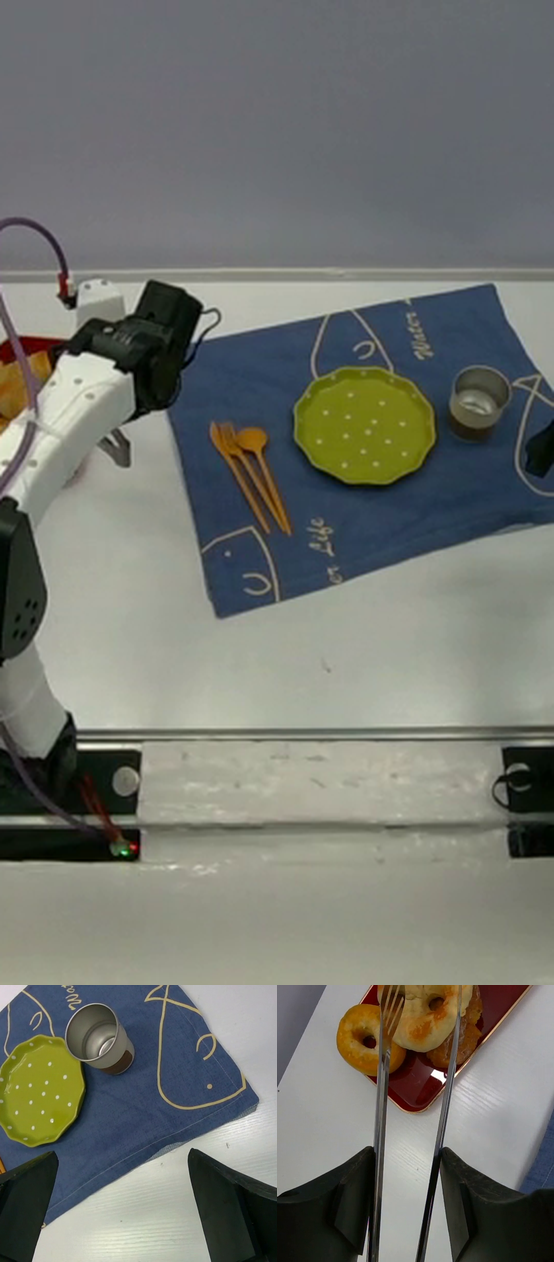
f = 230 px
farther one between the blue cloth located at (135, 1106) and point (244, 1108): The blue cloth located at (135, 1106).
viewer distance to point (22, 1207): 10.1 cm.
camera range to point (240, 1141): 29.4 cm.
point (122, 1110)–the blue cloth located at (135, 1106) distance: 2.2 cm.
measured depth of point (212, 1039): 31.5 cm.
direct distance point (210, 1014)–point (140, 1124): 18.5 cm.
